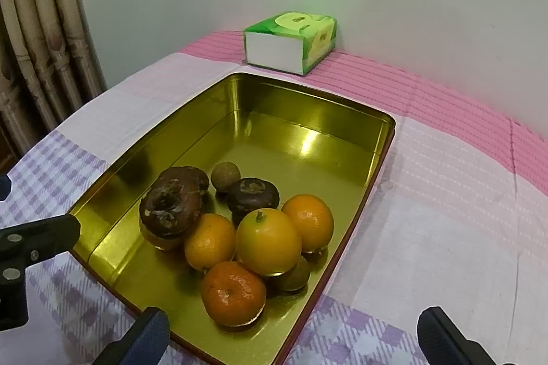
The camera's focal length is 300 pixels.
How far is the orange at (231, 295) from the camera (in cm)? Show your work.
True size ≈ 3.9 cm
Opposite edges: (205, 276), (258, 315)
Size in pixels = √((258 − 205)² + (315 − 276)²) = 66 px
Distance = focal length × true size / size in pixels = 300 × 3.9 / 66 = 17.7 cm
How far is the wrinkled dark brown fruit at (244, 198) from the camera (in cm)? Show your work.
True size ≈ 3.7 cm
Opposite edges: (228, 205), (274, 186)
Size in pixels = √((274 − 228)² + (205 − 186)²) = 50 px
Distance = focal length × true size / size in pixels = 300 × 3.7 / 50 = 22.2 cm
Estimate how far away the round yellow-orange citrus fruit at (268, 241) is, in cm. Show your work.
True size ≈ 3.7 cm
Opposite edges: (268, 208), (268, 276)
Size in pixels = 276 − 208 = 68 px
Distance = focal length × true size / size in pixels = 300 × 3.7 / 68 = 16.3 cm
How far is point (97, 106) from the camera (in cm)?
33.4
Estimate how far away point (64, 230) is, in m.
0.115
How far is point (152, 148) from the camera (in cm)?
22.7
